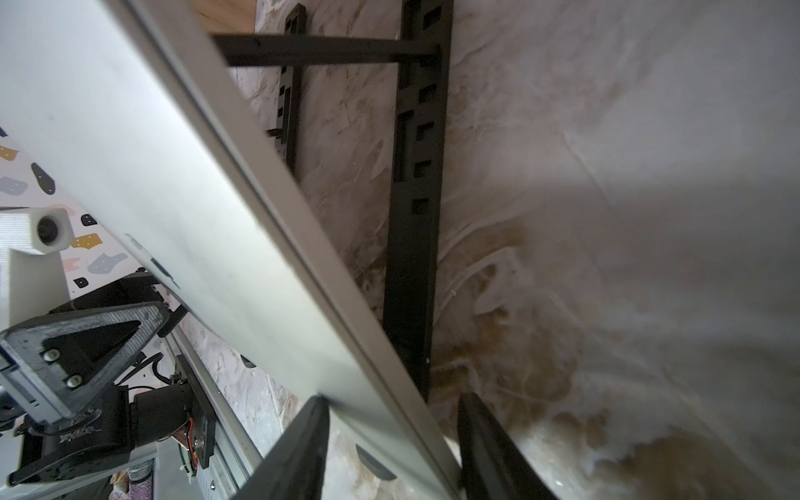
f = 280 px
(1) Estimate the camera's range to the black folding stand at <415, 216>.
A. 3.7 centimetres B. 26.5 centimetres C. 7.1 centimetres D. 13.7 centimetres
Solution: D
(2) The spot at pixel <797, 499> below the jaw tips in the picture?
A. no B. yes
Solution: B
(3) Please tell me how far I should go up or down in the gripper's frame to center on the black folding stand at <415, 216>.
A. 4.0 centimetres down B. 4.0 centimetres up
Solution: B
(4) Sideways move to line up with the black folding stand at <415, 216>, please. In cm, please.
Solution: 0.9 centimetres to the right
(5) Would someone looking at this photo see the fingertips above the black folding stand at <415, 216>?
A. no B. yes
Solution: A
